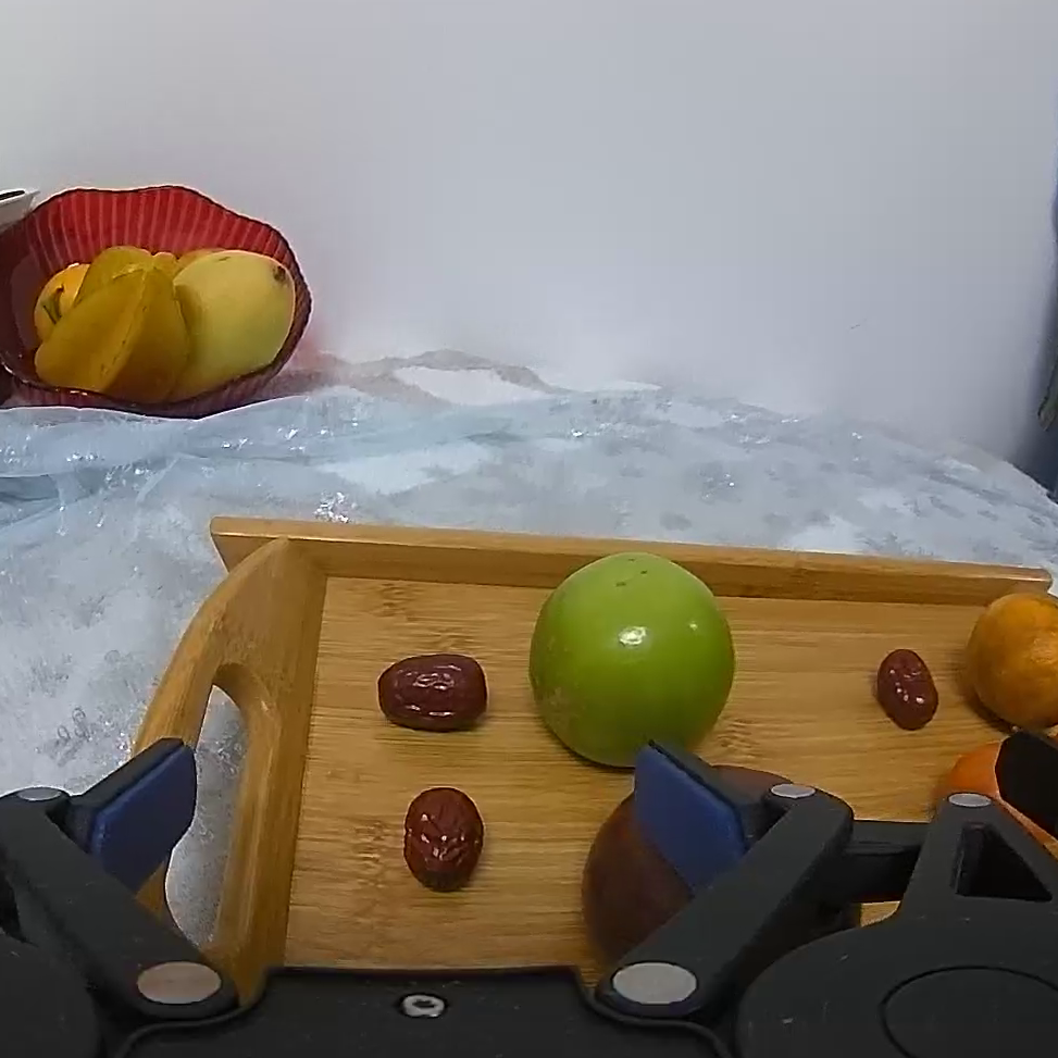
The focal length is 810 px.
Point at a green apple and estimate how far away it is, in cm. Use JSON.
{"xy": [633, 644], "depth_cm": 20.7}
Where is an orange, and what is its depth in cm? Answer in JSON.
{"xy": [1032, 663], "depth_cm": 22.3}
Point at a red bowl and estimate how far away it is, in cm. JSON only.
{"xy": [72, 226], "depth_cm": 50.2}
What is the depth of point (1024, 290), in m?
0.594
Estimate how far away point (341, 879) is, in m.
0.191
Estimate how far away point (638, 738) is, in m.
0.211
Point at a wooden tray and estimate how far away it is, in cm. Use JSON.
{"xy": [313, 609], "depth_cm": 27.5}
